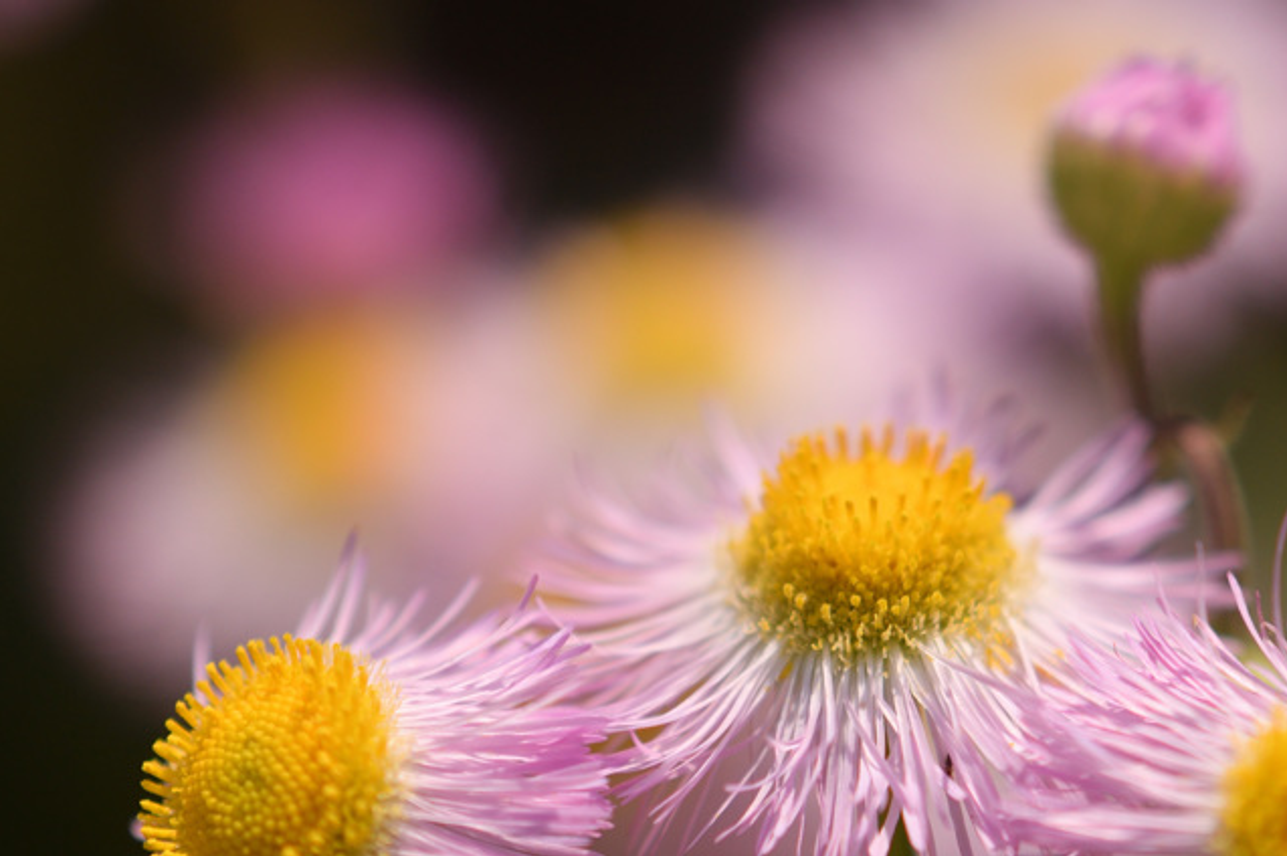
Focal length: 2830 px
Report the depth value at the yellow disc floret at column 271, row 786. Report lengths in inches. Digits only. 3.2
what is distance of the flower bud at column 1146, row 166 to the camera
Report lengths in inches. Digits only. 3.7
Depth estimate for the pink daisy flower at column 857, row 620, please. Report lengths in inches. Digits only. 3.4
